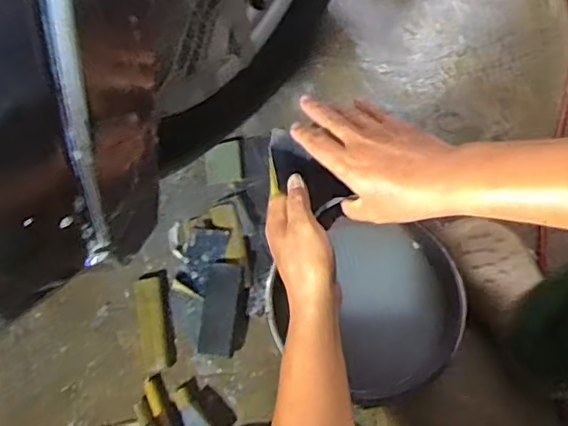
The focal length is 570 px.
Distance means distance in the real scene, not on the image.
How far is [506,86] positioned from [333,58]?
1.026 feet

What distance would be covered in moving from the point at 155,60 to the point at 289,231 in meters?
0.263

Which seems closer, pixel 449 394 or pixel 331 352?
pixel 331 352

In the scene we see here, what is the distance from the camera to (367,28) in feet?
3.476

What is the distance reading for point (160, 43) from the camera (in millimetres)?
642

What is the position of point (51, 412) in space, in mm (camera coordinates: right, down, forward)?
(-379, 326, 923)

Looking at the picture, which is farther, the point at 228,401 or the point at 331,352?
the point at 228,401

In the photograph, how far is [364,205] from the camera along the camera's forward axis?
51.0 centimetres

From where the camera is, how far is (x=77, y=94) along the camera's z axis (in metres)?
0.286

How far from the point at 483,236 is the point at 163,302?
512mm

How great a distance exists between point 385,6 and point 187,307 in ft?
2.197

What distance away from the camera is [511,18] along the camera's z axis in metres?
1.054

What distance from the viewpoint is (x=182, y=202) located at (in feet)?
3.180

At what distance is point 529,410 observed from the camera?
837 millimetres

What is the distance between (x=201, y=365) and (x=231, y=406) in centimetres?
7.9

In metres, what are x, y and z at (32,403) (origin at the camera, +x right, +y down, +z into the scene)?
(-0.415, 0.314, 0.934)

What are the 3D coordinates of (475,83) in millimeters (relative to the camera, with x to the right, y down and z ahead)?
(344, -233, 1017)

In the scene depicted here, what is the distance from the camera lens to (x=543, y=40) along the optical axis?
40.48 inches

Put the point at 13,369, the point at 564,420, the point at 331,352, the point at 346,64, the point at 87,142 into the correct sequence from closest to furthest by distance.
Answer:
the point at 87,142 → the point at 331,352 → the point at 564,420 → the point at 13,369 → the point at 346,64

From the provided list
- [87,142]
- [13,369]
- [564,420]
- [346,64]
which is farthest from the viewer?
[346,64]

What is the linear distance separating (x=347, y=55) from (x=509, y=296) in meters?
0.518

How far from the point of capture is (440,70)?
102.7 centimetres
